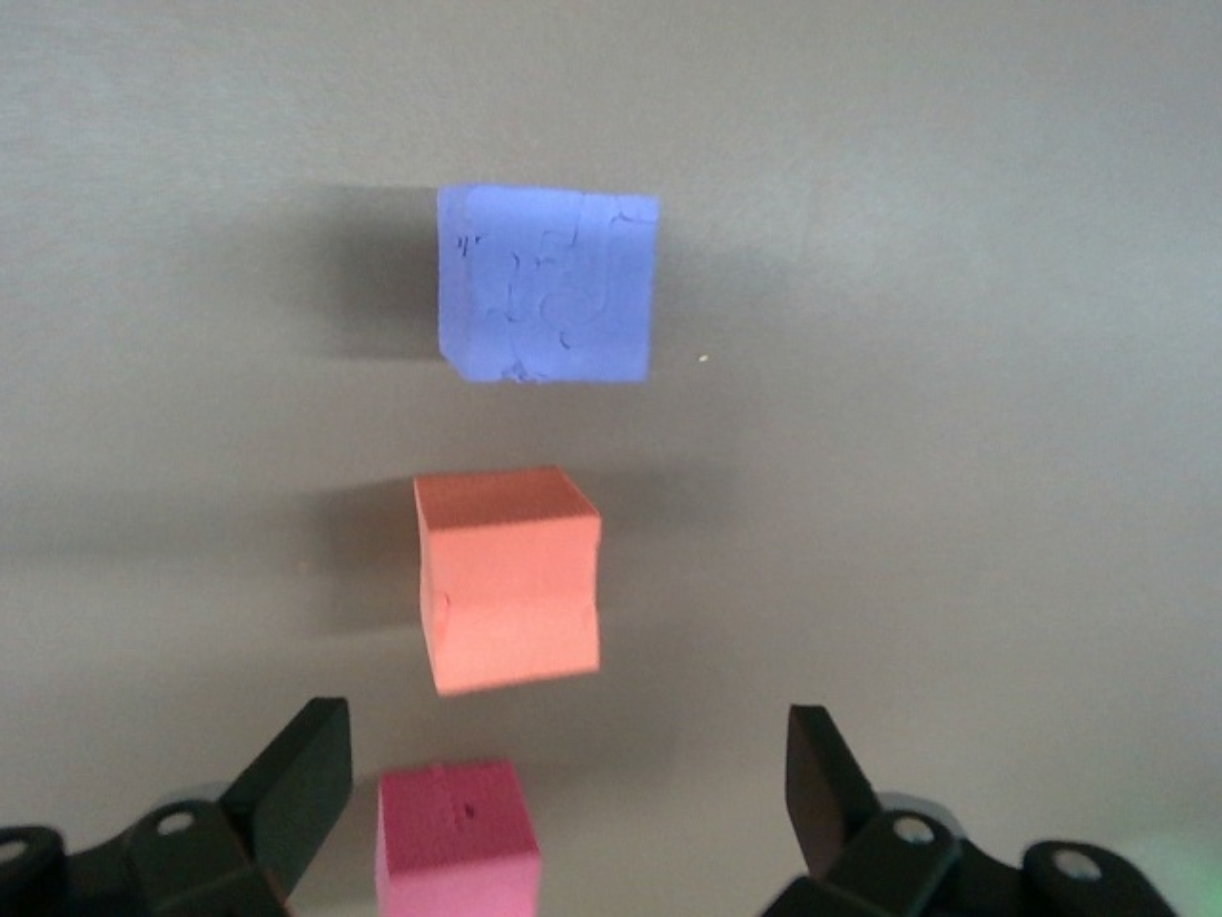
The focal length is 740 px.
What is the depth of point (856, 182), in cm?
32.0
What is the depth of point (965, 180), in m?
0.340
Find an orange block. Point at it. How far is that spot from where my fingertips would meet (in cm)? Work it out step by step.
Where the fingertips would meet: pixel (570, 746), depth: about 16.4 cm
Orange block: pixel (505, 606), depth: about 25.9 cm
Forward = object depth - fingertip depth = 25.9 - 16.4 = 9.5 cm
Right of the fingertips: about -2.9 cm
Down from the fingertips: about -1.3 cm
Total distance = sqrt(forward^2 + right^2 + down^2) = sqrt(9.5^2 + (-2.9)^2 + (-1.3)^2) = 10.0 cm
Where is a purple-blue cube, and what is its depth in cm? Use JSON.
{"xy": [550, 281], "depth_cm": 22.9}
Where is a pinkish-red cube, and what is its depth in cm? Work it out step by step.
Location: (457, 841)
Opposite edges: (377, 838), (535, 838)
Size in the image = 535 - 377 = 158 px
Physical size: about 6.4 cm
Depth = focal length * physical size / size in the image = 740 * 6.4 / 158 = 30.0 cm
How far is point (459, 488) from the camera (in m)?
0.284
